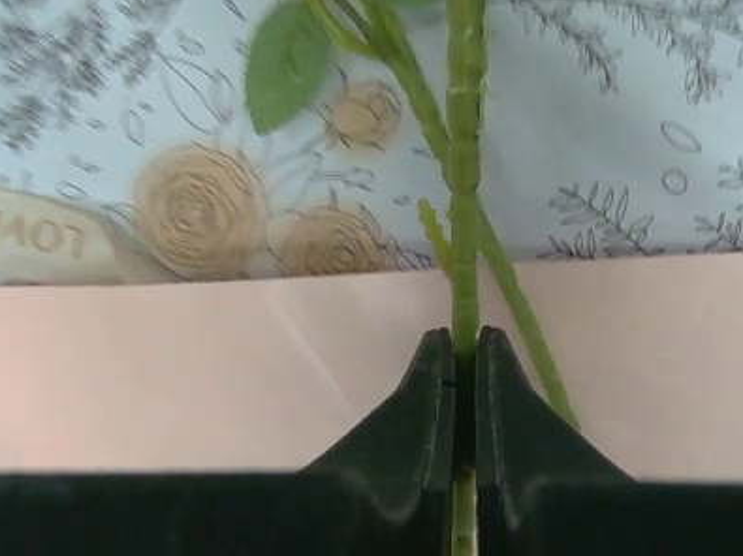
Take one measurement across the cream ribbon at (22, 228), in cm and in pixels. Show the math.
True size ≈ 2.6 cm
Opposite edges: (12, 279), (29, 194)
Size in the image = sqrt((29 - 12)^2 + (279 - 194)^2) = 87 px
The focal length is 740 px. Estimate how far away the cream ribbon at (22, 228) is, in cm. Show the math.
Depth = focal length * true size / size in the image = 740 * 2.6 / 87 = 22.1 cm
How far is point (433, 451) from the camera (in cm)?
8.4
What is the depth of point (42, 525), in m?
0.032
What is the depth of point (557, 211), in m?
0.195
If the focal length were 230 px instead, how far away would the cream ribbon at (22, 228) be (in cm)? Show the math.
Depth = focal length * true size / size in the image = 230 * 2.6 / 87 = 6.9 cm
